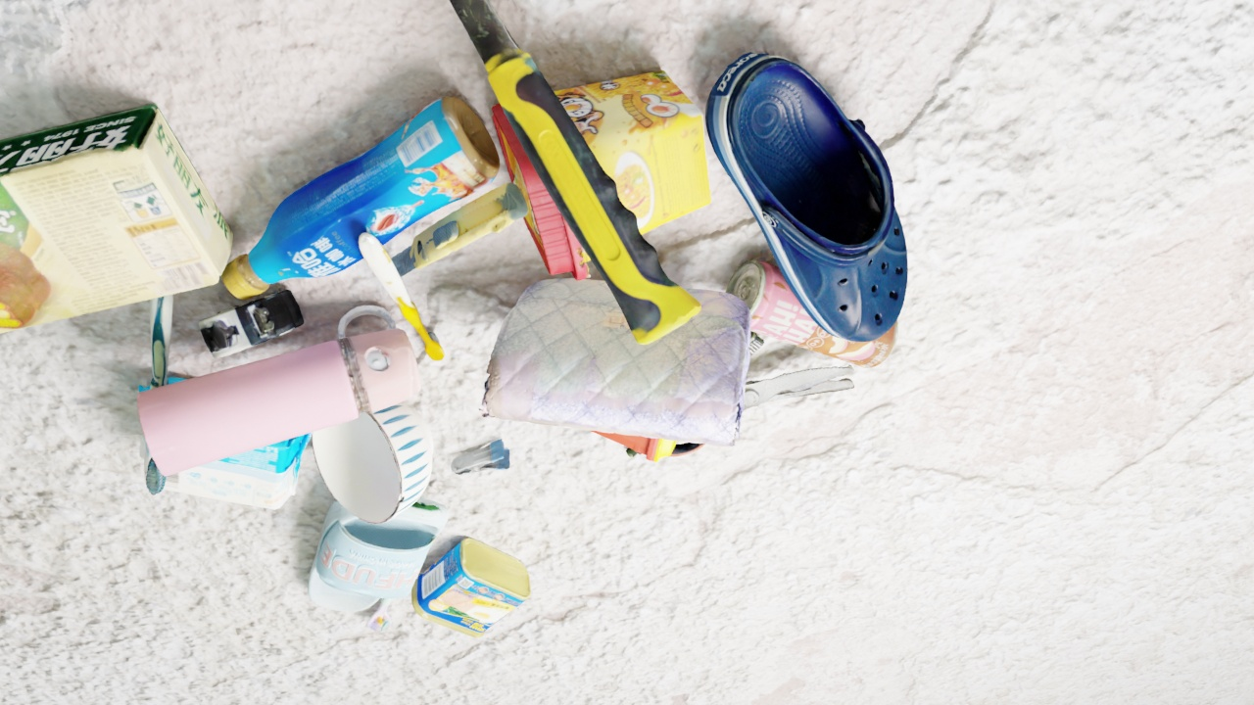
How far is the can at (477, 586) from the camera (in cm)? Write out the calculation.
Opposite edges: (433, 621), (511, 555)
Physical span across the view ≈ 11.1 cm
Span in pixels = sqrt((511 - 433)^2 + (621 - 555)^2) = 102 px
Focal length ≈ 900 px
Depth = focal length * physical span / span in pixels = 900 * 11.1 / 102 = 97.9 cm
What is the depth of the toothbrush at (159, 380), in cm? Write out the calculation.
Opposite edges: (162, 297), (154, 494)
Physical span across the view ≈ 15.2 cm
Span in pixels = sqrt((162 - 154)^2 + (494 - 297)^2) = 197 px
Depth = focal length * physical span / span in pixels = 900 * 15.2 / 197 = 69.4 cm
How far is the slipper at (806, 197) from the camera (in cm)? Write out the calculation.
Opposite edges: (742, 55), (892, 328)
Physical span across the view ≈ 22.7 cm
Span in pixels = sqrt((892 - 742)^2 + (328 - 55)^2) = 311 px
Depth = focal length * physical span / span in pixels = 900 * 22.7 / 311 = 65.7 cm
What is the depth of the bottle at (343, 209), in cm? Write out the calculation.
Opposite edges: (228, 289), (485, 125)
Physical span across the view ≈ 21.5 cm
Span in pixels = sqrt((485 - 228)^2 + (289 - 125)^2) = 305 px
Depth = focal length * physical span / span in pixels = 900 * 21.5 / 305 = 63.4 cm
